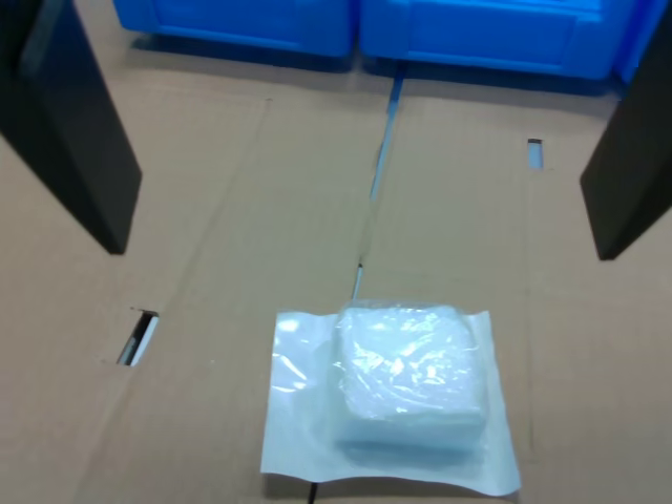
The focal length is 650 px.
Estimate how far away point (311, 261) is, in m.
0.29
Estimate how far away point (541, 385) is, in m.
0.25
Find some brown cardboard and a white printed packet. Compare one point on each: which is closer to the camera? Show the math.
Brown cardboard: pixel (257, 223), depth ≈ 31.3 cm
White printed packet: pixel (330, 406), depth ≈ 22.7 cm
Compare the depths: 22.7 < 31.3
Answer: white printed packet
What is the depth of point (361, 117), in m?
0.38
